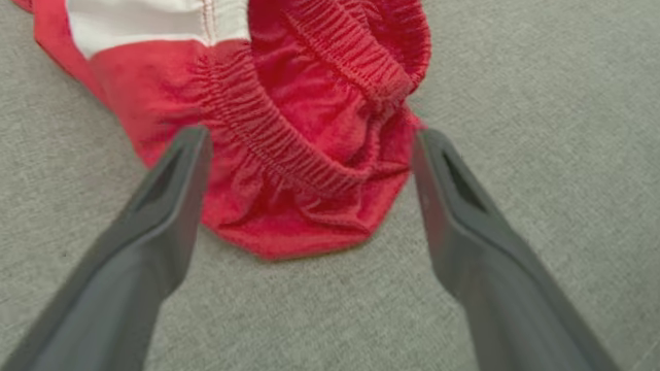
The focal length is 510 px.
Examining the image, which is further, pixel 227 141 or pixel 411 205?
pixel 411 205

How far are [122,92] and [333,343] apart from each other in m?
0.103

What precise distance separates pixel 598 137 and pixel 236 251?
0.177 m

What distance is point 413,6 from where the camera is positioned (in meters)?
0.186

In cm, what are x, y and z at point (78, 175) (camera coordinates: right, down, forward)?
(-9.3, -0.3, 18.1)

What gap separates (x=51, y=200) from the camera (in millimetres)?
173

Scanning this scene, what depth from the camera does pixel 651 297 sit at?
0.200 m

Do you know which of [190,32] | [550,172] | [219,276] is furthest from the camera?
[550,172]

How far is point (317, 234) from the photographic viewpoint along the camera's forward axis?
175 millimetres

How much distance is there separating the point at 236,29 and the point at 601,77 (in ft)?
0.716

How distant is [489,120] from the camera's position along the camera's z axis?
9.16 inches

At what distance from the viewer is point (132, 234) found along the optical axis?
0.077m

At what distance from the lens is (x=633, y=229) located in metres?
0.216

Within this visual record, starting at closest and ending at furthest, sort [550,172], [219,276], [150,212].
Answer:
[150,212], [219,276], [550,172]

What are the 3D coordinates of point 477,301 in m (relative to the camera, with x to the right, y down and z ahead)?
(0.022, 0.017, 0.080)

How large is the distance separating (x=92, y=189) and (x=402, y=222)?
115 mm

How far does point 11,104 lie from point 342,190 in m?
0.145

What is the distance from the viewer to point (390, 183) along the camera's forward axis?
0.196 meters

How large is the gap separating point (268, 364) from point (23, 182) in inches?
4.27

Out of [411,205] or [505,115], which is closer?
[411,205]

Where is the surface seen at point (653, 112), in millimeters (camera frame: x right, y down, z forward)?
(164, -37, 259)

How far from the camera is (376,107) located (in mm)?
166

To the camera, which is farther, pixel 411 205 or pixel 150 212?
pixel 411 205
